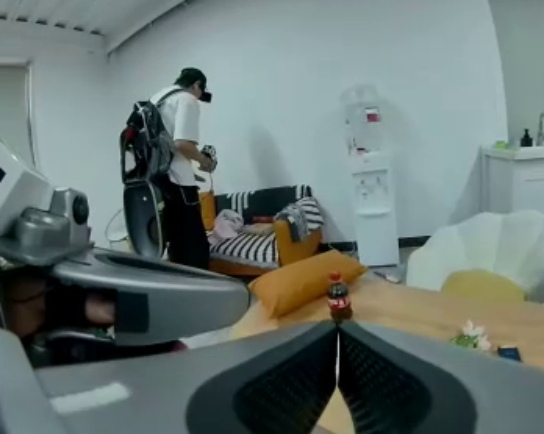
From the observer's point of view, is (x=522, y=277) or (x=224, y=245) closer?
(x=522, y=277)

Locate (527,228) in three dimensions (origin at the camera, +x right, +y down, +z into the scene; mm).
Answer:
(1208, 75, 710)

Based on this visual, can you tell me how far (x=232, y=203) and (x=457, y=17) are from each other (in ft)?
8.07

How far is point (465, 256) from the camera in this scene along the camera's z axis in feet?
3.11

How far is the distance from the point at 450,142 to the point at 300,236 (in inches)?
51.28

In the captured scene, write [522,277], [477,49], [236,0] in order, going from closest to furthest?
[522,277]
[477,49]
[236,0]

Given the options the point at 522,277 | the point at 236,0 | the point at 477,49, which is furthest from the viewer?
the point at 236,0

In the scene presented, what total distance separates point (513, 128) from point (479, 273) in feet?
4.19

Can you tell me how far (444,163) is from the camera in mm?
1403

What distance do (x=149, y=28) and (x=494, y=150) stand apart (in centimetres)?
358.3

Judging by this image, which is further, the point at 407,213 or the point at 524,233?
the point at 407,213

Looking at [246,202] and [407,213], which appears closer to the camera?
[407,213]

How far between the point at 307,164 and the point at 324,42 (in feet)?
3.27

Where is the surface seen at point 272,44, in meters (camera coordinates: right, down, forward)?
(-0.068, -1.431, 1.733)

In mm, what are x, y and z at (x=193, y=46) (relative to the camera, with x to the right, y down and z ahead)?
(-868, -1644, 2067)

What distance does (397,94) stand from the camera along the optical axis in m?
1.42

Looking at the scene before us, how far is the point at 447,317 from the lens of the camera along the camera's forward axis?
47.1 cm

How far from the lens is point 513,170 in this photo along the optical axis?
2.850 feet

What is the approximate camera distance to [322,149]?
1.81 meters

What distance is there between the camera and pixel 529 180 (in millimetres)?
828

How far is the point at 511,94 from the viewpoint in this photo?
1035 millimetres

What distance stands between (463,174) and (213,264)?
6.549 ft

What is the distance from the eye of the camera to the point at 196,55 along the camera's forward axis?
2080mm
